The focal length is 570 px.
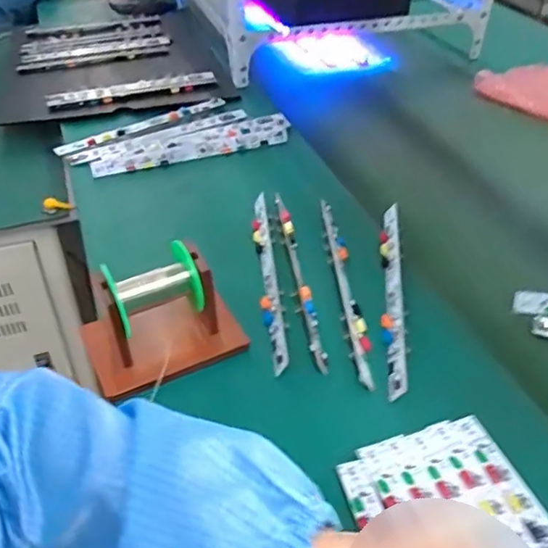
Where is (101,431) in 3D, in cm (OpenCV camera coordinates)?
(-9.6, 8.7, 31.4)

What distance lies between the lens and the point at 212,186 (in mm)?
785

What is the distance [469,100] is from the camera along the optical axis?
3.295 ft

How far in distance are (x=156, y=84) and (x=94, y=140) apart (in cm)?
21.3

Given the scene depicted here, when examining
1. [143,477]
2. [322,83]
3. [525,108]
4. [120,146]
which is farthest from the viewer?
[322,83]

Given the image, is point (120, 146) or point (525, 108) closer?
point (120, 146)

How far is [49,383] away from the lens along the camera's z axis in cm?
33.3

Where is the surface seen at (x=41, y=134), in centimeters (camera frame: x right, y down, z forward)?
(-37.2, -22.3, 91.7)

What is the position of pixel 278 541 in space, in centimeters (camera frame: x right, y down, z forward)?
(0.2, 12.1, 25.6)

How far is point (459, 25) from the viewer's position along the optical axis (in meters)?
1.073

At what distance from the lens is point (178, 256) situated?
0.516m

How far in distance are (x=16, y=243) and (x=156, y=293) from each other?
427 mm

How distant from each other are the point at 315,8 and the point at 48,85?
49.5cm

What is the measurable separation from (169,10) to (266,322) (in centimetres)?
104.2

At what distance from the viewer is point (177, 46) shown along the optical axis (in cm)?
119.5

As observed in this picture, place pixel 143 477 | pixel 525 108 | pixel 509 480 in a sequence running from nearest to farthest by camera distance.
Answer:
pixel 143 477, pixel 509 480, pixel 525 108

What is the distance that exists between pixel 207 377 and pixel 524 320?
0.327 metres

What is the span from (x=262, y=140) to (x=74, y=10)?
82.0cm

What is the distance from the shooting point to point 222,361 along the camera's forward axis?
21.25 inches

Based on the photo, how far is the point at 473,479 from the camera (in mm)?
435

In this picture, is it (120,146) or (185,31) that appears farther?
(185,31)

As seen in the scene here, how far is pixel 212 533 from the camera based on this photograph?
0.249 meters

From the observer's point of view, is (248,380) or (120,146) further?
(120,146)
